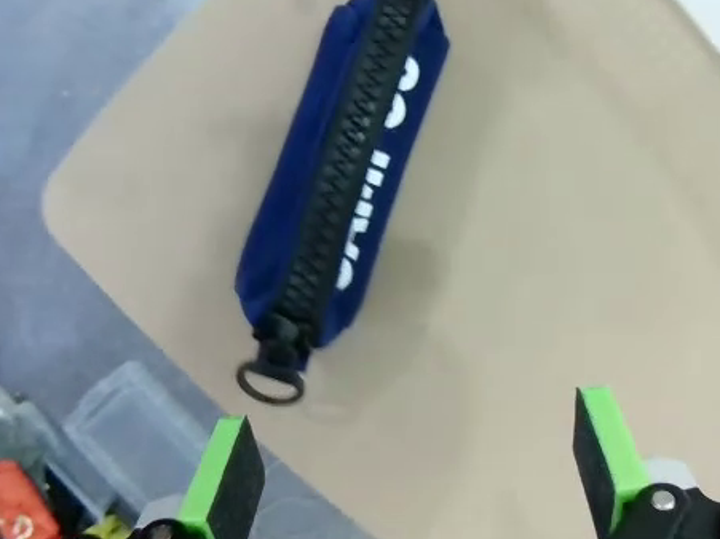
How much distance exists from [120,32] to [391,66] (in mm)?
1229

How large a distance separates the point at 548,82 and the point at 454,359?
19.7 cm

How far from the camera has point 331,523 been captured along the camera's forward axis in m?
1.411

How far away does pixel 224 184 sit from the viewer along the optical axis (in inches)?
14.48

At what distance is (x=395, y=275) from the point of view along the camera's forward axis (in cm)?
37.7

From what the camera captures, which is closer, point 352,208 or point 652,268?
point 352,208

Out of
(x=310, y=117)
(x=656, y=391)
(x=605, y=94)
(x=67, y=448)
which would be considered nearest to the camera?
(x=310, y=117)

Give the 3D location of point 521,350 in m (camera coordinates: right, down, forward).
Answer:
(0.111, 0.056, 0.385)

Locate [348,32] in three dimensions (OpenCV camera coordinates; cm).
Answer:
(-0.6, -13.6, 31.3)

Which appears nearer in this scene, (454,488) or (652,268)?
(652,268)

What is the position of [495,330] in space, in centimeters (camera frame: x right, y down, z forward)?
(9.2, 4.2, 38.3)

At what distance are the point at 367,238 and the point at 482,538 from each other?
0.251 m

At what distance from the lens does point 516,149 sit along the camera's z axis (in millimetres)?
363

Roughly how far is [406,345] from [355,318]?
0.041 m

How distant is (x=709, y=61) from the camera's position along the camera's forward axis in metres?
0.350

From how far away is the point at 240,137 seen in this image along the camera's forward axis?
36.3 centimetres

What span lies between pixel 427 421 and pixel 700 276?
0.227 metres

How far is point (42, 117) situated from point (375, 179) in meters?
1.267

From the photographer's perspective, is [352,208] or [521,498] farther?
[521,498]

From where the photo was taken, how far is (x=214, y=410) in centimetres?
136.0

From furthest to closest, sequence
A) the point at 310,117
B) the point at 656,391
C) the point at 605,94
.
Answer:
1. the point at 656,391
2. the point at 605,94
3. the point at 310,117

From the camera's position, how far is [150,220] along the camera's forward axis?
0.372 meters

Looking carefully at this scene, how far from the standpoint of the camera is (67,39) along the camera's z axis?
1.236 m
